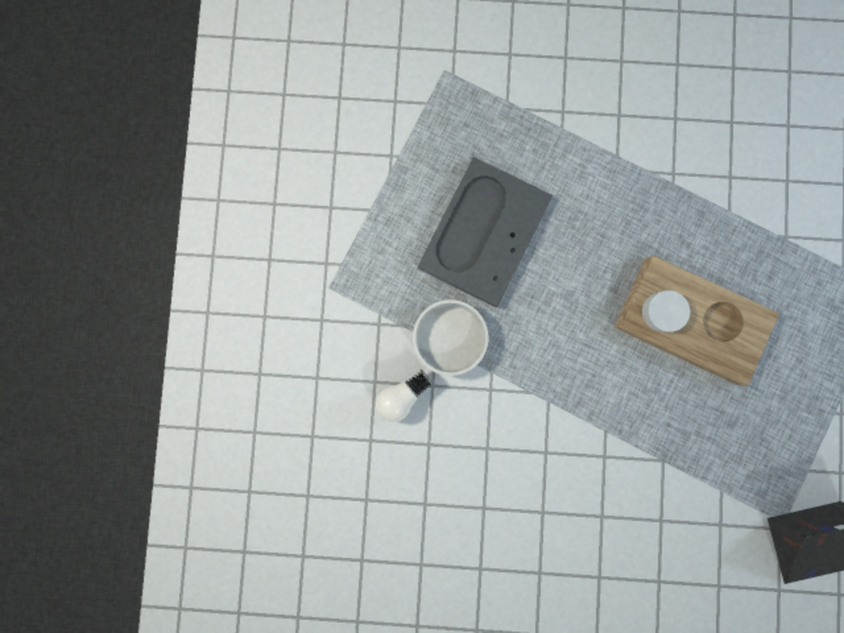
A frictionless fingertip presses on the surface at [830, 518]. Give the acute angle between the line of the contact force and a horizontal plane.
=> 0°.
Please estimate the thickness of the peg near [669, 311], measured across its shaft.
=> 3.2 cm.
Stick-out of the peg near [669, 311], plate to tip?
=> 1.1 cm.
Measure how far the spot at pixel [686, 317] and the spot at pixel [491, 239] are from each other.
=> 16.5 cm.
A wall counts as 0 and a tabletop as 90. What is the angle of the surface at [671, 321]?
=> 90°.
